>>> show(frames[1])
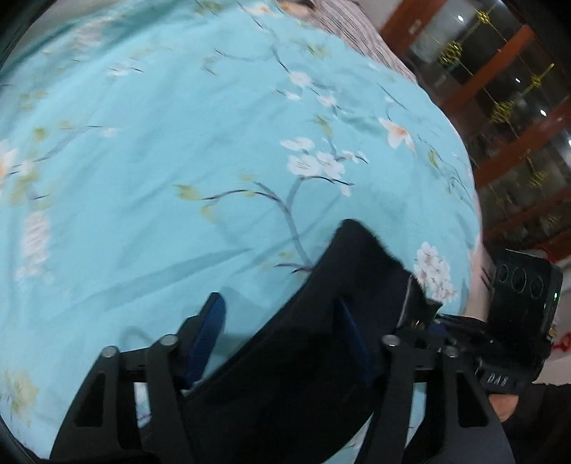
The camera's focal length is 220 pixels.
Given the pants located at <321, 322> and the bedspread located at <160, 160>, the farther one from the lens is the bedspread.
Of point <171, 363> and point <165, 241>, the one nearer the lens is point <171, 363>.
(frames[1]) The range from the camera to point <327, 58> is 25.4cm.
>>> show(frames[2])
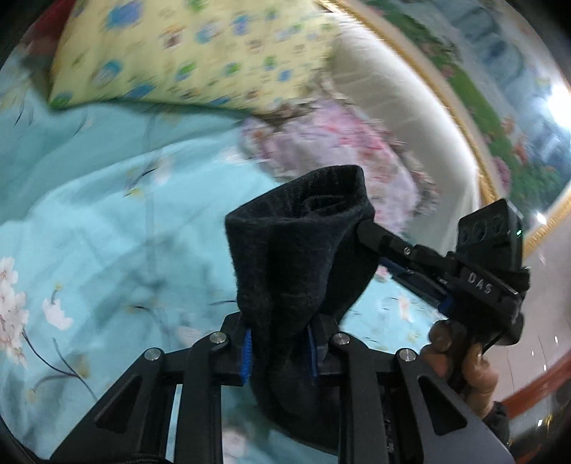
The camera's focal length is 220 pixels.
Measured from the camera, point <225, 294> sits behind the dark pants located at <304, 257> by 12.4cm.
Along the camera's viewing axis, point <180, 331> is 15.0cm out.
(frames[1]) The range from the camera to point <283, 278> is 14.0cm.
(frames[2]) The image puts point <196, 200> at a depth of 22.5cm.
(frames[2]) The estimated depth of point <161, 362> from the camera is 6.2cm.
